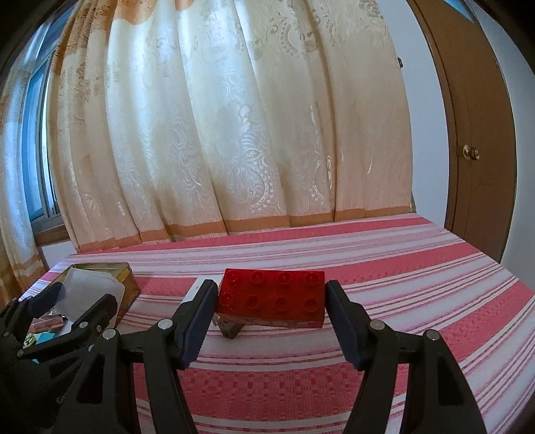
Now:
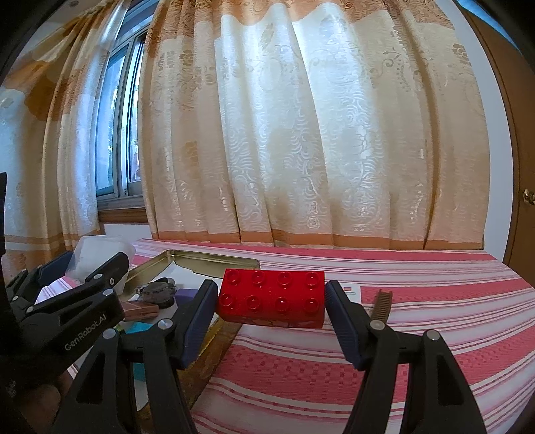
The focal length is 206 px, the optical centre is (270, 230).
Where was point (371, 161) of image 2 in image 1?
[248, 137]
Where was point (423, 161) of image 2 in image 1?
[316, 125]
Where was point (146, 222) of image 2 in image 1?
[69, 238]
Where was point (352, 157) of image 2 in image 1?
[228, 136]
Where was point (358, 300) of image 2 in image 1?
hidden
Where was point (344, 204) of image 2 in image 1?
[228, 187]
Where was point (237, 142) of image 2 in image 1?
[119, 146]
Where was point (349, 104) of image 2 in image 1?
[222, 81]
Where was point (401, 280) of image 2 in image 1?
[288, 263]
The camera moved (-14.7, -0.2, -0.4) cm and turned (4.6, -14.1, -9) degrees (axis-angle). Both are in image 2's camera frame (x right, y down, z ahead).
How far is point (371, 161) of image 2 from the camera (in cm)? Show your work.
Match in image 1: (248, 137)
Lens distortion: too large to triangulate
Depth ≈ 41.1 cm
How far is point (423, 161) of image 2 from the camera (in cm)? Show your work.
Match in image 1: (316, 125)
Lens distortion: too large to triangulate
Depth ≈ 37.4 cm
